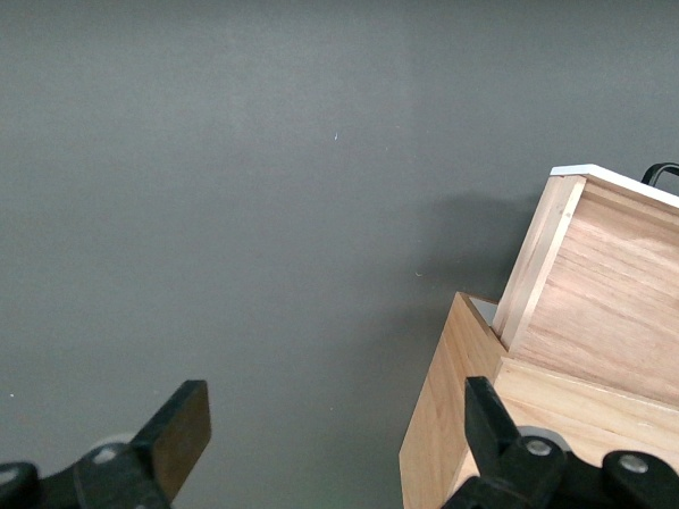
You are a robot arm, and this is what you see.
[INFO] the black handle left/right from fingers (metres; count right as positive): 0.30
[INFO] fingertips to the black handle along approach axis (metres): 0.25
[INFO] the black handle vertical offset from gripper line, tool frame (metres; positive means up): 0.11
